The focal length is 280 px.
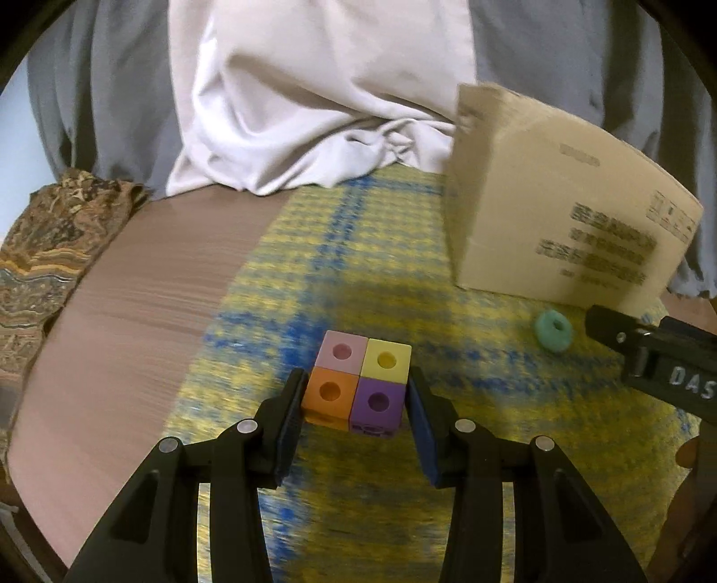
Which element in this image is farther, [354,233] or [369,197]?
[369,197]

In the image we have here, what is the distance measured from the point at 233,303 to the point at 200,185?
0.327 meters

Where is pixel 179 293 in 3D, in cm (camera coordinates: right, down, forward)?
(-16.2, -1.0, 21.7)

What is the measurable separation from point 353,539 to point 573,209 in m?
0.230

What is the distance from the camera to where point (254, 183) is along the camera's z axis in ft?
1.051

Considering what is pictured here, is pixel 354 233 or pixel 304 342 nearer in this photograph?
pixel 304 342

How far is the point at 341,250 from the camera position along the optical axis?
24.5cm

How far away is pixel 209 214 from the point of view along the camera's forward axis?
0.320 m

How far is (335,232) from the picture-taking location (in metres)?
0.266

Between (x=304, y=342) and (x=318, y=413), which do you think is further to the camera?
(x=304, y=342)

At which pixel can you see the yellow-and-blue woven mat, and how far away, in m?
(358, 251), 0.244 m

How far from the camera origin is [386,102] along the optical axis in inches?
13.11

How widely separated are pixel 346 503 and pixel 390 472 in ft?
0.090

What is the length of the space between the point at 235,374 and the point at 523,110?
0.231m

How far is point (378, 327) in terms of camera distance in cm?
18.5

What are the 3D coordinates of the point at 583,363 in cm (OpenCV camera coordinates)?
(17.6, 4.6, 15.6)

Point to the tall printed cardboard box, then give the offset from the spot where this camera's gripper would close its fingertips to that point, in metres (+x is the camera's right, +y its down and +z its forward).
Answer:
(555,211), offset (0.131, -0.095, 0.007)

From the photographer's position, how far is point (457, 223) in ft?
0.700

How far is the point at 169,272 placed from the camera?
0.788 ft
